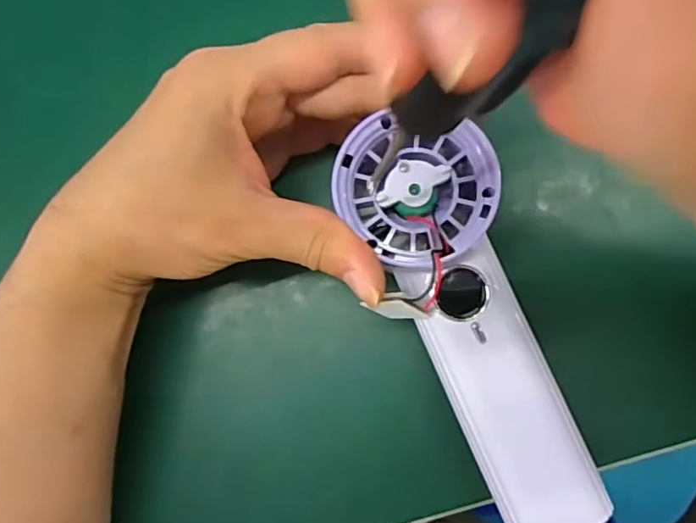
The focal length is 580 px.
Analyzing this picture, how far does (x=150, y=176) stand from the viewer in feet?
0.670

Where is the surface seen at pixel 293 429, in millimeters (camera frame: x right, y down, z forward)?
(-26, 81, 278)

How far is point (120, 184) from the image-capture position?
208 mm

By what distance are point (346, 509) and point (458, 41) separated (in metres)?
0.234

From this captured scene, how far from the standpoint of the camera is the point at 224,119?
0.670 feet

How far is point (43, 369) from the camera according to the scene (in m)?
0.212

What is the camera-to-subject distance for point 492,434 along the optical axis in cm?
22.5

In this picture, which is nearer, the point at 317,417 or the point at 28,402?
the point at 28,402

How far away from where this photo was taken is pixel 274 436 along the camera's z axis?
280 mm

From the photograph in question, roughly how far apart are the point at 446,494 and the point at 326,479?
0.183ft

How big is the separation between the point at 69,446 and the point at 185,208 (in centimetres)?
10.8

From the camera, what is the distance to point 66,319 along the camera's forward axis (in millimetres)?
215

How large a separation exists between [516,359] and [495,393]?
1.6 centimetres

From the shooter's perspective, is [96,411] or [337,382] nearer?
[96,411]

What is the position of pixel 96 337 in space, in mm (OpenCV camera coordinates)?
(-100, 30, 228)

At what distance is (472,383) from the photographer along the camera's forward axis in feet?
0.742

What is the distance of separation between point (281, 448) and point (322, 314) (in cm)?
6.8

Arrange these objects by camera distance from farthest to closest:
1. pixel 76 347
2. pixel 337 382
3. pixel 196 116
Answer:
pixel 337 382 → pixel 76 347 → pixel 196 116

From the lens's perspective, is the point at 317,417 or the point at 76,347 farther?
the point at 317,417

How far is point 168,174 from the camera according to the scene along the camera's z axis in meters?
0.202

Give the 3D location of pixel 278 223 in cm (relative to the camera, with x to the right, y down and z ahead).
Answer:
(-2.6, -1.4, 21.2)

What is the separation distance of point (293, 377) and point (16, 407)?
118 millimetres

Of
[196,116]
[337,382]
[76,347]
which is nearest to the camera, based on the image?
[196,116]
